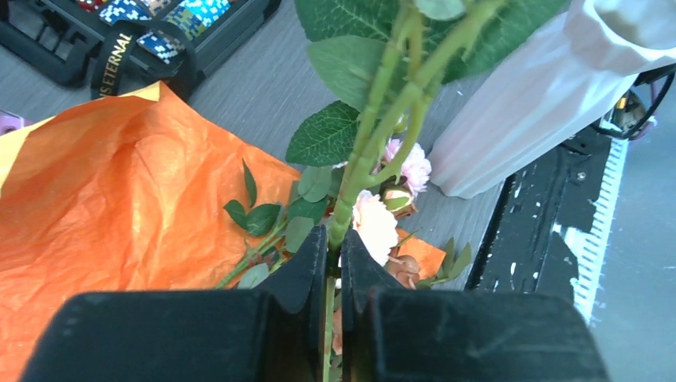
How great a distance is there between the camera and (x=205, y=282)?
1.125 feet

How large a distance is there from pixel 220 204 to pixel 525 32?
13.47 inches

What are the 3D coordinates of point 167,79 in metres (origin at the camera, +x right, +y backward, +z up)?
(-0.180, -0.360, 0.118)

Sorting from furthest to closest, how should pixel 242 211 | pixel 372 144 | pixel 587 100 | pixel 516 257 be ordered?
pixel 516 257 → pixel 242 211 → pixel 587 100 → pixel 372 144

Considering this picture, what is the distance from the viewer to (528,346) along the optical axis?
0.100 feet

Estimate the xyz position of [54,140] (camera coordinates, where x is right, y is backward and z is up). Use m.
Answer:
(-0.178, -0.214, 0.033)

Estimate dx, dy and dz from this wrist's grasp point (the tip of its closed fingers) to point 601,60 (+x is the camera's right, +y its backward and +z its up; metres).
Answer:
(0.155, -0.047, 0.095)

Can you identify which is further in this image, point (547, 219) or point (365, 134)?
point (547, 219)

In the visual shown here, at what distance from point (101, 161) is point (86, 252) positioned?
0.300 feet

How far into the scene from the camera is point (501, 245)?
1.288 ft

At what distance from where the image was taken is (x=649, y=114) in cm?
41.2

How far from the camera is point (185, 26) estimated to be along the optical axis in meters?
0.363

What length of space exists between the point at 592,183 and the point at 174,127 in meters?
0.506

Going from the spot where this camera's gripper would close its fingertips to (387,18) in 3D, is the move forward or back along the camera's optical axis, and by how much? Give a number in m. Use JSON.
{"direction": "back", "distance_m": 0.060}

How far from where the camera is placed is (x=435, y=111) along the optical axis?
17.38 inches

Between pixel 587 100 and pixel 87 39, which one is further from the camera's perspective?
pixel 87 39

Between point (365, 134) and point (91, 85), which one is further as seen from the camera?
point (91, 85)

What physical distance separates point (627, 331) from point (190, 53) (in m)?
0.563

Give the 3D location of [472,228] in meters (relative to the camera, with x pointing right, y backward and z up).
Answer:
(0.155, -0.397, -0.042)

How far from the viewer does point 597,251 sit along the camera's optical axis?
15.83 inches

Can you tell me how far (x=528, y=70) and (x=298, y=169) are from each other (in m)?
0.243

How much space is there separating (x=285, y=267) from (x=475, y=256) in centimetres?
34.0

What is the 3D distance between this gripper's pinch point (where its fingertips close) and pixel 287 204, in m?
0.232

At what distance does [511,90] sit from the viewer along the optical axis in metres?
0.249

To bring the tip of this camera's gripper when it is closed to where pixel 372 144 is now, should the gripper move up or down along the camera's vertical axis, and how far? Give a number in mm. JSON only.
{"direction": "up", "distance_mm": 32}

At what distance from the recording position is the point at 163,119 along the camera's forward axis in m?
0.368

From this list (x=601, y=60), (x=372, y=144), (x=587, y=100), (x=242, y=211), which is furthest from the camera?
(x=242, y=211)
